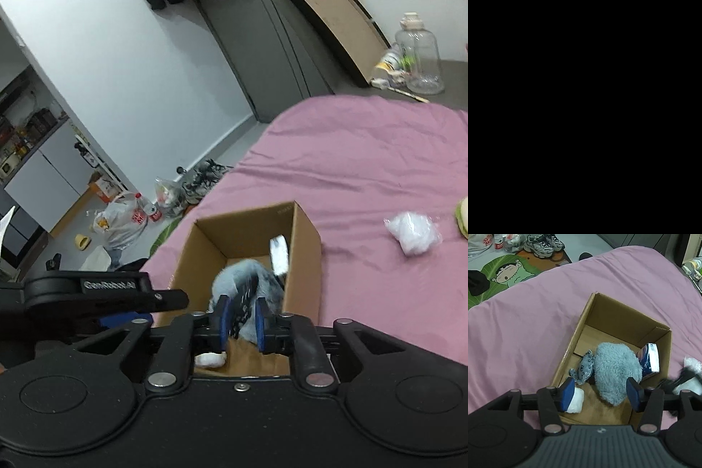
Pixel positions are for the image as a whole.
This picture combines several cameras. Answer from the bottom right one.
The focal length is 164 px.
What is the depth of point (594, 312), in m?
0.301
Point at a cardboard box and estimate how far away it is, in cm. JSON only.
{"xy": [568, 349], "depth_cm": 20.8}
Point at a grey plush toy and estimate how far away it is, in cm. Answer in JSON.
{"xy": [615, 371], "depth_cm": 23.8}
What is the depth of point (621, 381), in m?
0.239
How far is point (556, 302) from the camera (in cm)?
33.9
